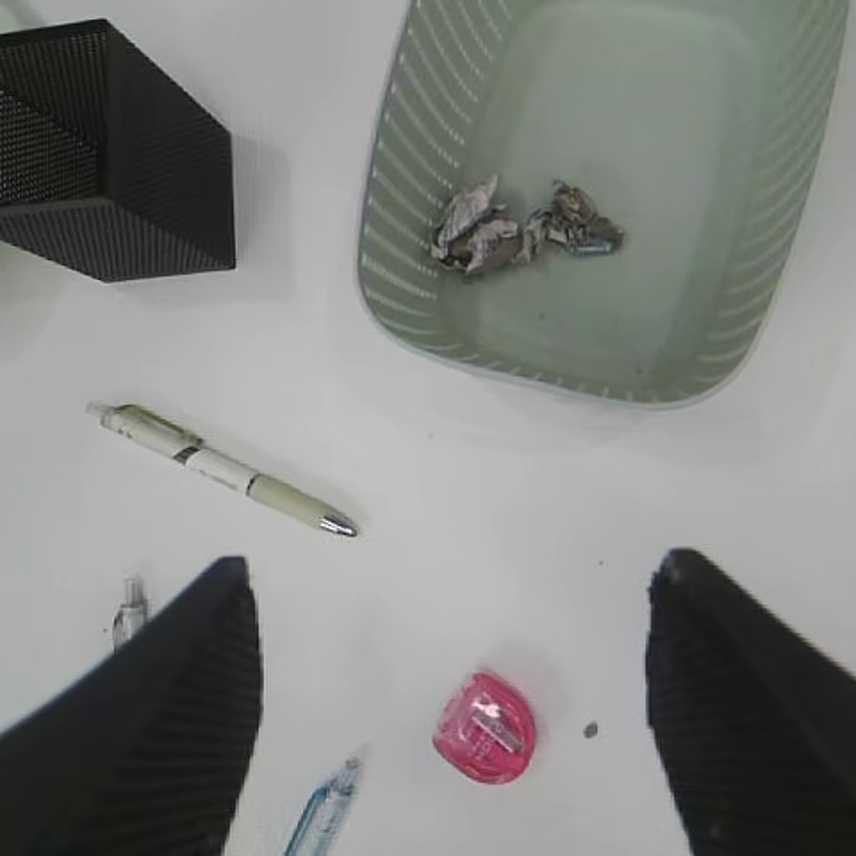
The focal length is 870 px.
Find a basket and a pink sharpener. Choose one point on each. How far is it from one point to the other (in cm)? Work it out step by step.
Basket: at (419, 214), depth ≈ 38.4 cm
Pink sharpener: at (487, 728), depth ≈ 36.9 cm
Offset in the image plane ≈ 22.1 cm
Depth offset = 38.4 - 36.9 = 1.5 cm
Distance = sqrt(offset in the image plane^2 + depth offset^2) = sqrt(22.1^2 + 1.5^2) = 22.2 cm
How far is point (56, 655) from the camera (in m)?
0.43
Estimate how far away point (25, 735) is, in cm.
7.6
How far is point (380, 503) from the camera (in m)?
0.41
